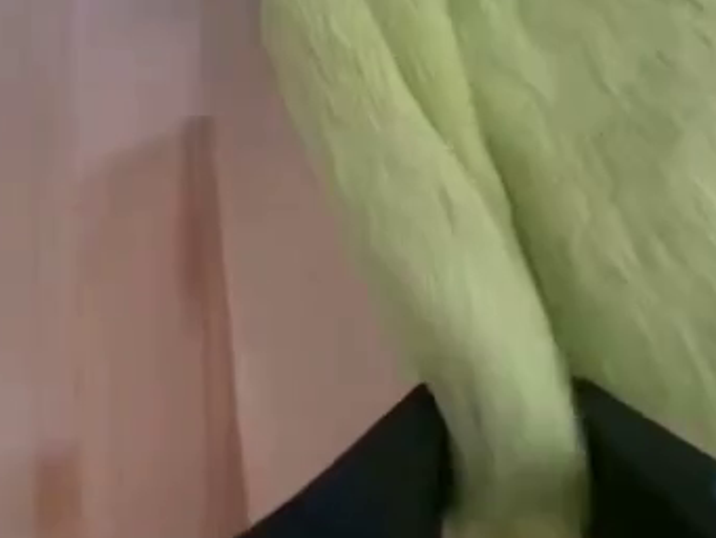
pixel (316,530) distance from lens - 0.061 meters
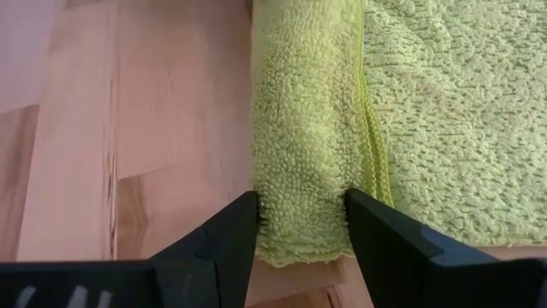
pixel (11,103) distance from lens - 0.146 meters
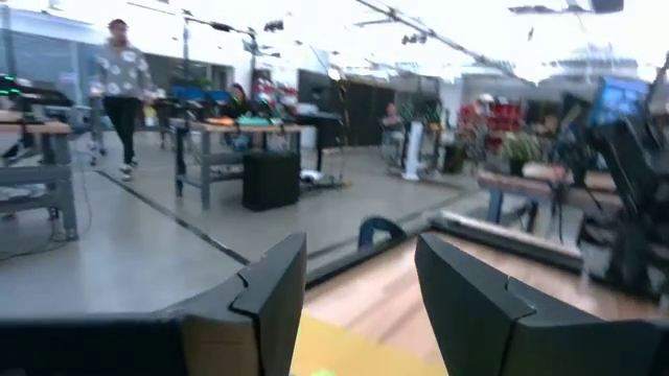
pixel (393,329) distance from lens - 0.413 meters
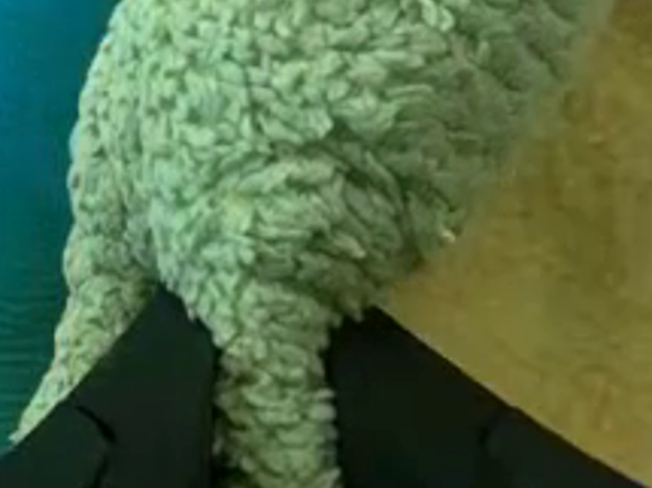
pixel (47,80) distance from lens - 0.120 meters
